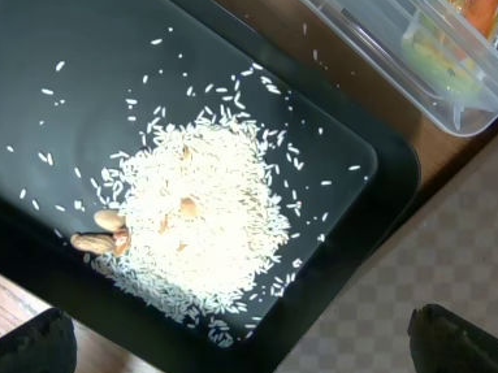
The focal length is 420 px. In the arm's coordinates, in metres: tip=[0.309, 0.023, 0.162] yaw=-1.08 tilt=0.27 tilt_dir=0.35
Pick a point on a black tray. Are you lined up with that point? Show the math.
Black tray: at (82, 1)
Spot straight below the gripper: (228, 184)
Error right in the image: about -0.083 m
Error up in the image: about 0.106 m
Image right, in the arm's axes = (cos(yaw), sin(yaw)) = (cos(-1.08), sin(-1.08)) = (0.471, -0.882)
Image up, in the arm's axes = (-sin(yaw), cos(yaw)) = (0.882, 0.471)
Move = error right * image right + error up * image up = -0.083 * (0.471, -0.882) + 0.106 * (0.882, 0.471) = (0.054, 0.123) m
New position = tip + move = (0.309, 0.023) + (0.054, 0.123) = (0.363, 0.146) m
Length of the move = sqrt(0.054^2 + 0.123^2) = 0.134 m
Lined up (within 0.02 m)? 0.134 >= 0.02, so no
